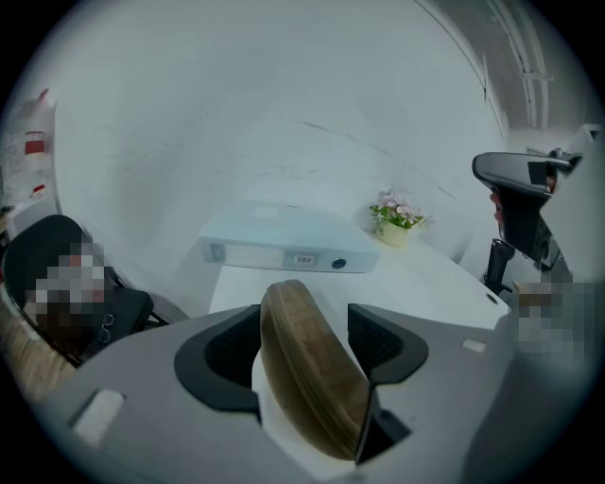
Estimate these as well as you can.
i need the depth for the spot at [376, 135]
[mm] 388 millimeters.
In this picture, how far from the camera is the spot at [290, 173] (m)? 0.394 meters.
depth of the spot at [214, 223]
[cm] 22.3 centimeters.
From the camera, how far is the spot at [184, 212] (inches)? 14.1 inches.
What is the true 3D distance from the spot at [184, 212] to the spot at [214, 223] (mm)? 255 millimeters.
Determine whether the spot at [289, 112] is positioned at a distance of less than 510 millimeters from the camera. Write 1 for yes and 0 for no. 1
